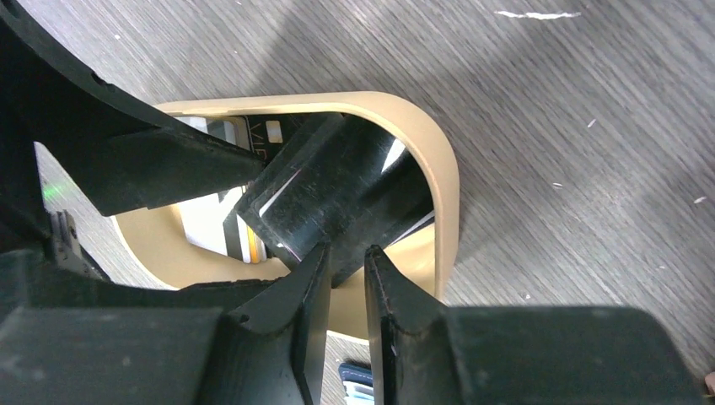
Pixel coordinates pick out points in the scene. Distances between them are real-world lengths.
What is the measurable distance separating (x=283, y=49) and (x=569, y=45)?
116 millimetres

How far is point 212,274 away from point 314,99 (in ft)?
0.442

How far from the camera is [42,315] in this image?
0.111ft

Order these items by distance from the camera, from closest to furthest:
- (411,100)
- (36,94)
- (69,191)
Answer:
(36,94) < (411,100) < (69,191)

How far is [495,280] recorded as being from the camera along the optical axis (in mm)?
166

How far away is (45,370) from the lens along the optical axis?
0.031m

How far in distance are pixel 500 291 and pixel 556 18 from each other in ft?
0.367

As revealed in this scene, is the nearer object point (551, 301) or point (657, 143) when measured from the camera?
point (657, 143)

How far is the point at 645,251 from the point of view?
13.5 centimetres

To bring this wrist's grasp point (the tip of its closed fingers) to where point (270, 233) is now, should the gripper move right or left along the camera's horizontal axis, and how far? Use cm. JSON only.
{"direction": "left", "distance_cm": 4.1}

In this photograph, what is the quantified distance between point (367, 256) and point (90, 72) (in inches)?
4.55

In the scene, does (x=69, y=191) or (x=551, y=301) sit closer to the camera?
(x=551, y=301)

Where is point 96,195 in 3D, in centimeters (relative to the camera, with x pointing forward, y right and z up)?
(15.2, -10.8, 0.5)

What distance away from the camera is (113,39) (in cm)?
21.3

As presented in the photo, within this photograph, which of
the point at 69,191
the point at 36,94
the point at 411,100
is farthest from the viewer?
the point at 69,191

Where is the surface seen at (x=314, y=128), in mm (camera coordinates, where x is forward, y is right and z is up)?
(161, -17, 35)

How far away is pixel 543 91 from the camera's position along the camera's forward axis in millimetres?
129

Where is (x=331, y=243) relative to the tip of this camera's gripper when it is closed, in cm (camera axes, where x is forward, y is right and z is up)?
(3.1, -0.8, 0.0)

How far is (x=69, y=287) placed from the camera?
7.0cm

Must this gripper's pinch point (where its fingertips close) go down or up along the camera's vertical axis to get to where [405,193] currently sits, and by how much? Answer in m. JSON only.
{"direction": "up", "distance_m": 0.024}

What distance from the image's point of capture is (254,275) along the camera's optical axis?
213 mm

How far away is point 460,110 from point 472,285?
82 mm

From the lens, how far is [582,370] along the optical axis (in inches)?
1.20

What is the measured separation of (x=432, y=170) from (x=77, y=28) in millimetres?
244

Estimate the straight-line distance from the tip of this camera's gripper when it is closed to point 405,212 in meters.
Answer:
0.031

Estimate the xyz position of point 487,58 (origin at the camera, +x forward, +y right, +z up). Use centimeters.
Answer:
(13.3, 4.9, 5.4)

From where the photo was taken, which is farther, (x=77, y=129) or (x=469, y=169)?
(x=469, y=169)
